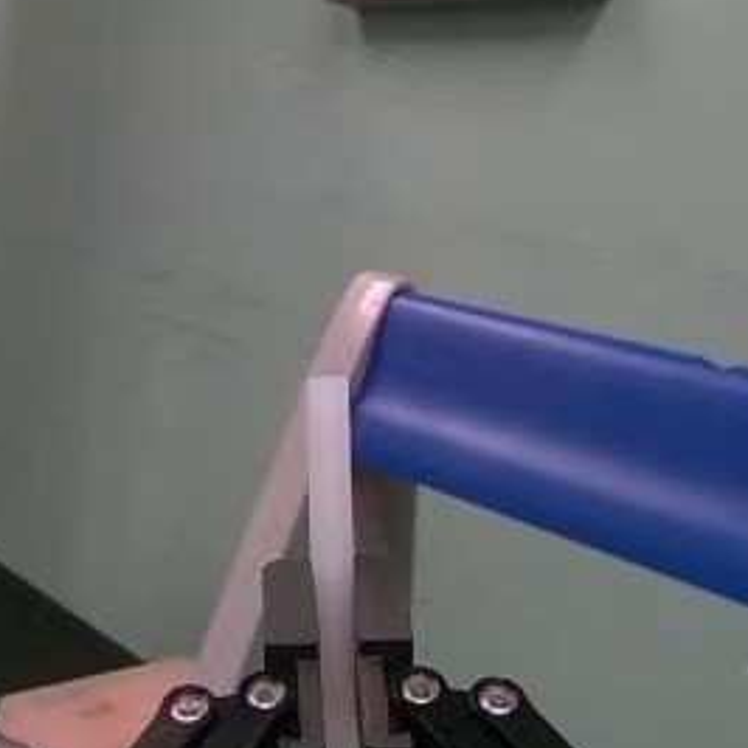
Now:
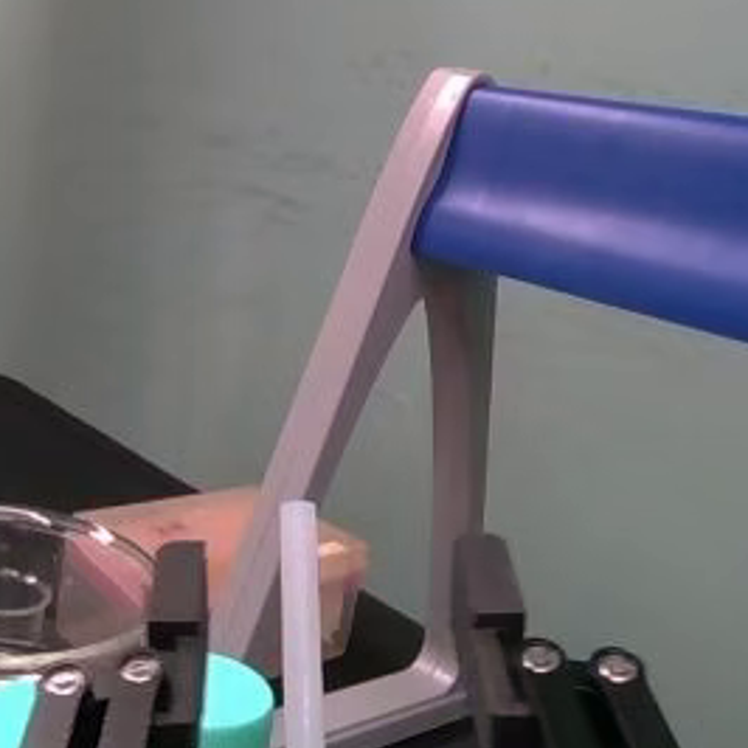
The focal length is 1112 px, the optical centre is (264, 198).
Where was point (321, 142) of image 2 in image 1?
[256, 283]
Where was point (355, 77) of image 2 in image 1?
[290, 221]
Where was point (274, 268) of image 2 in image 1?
[208, 406]
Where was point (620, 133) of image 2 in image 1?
[528, 353]
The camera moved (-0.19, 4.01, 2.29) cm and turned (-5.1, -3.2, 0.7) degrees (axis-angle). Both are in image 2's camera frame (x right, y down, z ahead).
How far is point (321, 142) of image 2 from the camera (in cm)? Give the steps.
Match in image 1: (256, 283)
Lens distortion: small
Corrected for the turn = (256, 283) rotated by (5.1, 3.2, -0.7) degrees = (319, 184)
Parallax in y = 184 - 142 = 42 px
Pixels from centre = 184 - 198 = -14 px
Depth = (focal length × move down - pixels from centre × move ahead) / parallax = (1112 × 4.01 - (-14) × 2.29) / 42 = (4459.12 - (-32.06)) / 42 = 4491.18 / 42 = 106.9 cm
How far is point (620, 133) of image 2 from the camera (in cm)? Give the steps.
Match in image 1: (528, 353)
Lens distortion: small
Corrected for the turn = (528, 353) rotated by (5.1, 3.2, -0.7) degrees = (593, 251)
Parallax in y = 251 - 133 = 118 px
Pixels from centre = 251 - 198 = 53 px
Depth = (focal length × move down - pixels from centre × move ahead) / parallax = (1112 × 4.01 - 53 × 2.29) / 118 = (4459.12 - 121.37) / 118 = 4337.75 / 118 = 36.8 cm
